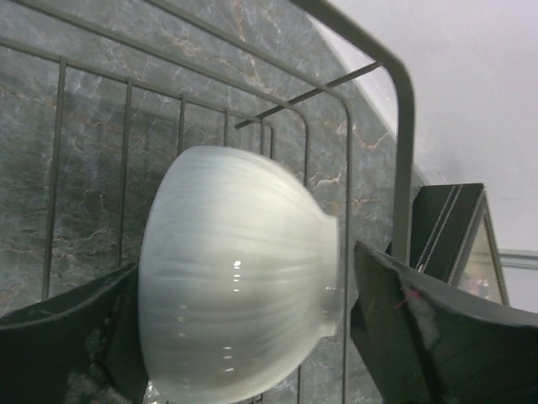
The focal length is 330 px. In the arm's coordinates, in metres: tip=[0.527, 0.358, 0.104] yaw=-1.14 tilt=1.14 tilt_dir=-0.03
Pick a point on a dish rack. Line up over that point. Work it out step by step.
Dish rack: at (385, 58)
Going straight down, the gripper lands at: (263, 248)
Offset right in the picture ≈ 0.047 m
Offset up in the picture ≈ 0.093 m
Picture right, in the arm's axes = (cos(yaw), sin(yaw)) = (cos(-1.14), sin(-1.14)) = (0.418, -0.909)
Picture up, in the arm's axes = (-sin(yaw), cos(yaw)) = (0.909, 0.418)
Move = offset right × picture right + offset up × picture up = 0.047 × (0.418, -0.909) + 0.093 × (0.909, 0.418) = (0.104, -0.004) m
Target = tip + move = (0.527, 0.358) + (0.104, -0.004) = (0.631, 0.354) m
Length of the move = √(0.104² + (-0.004)²) = 0.104 m
Lined up before the move (within 0.02 m)? 0.104 ≥ 0.02, so no
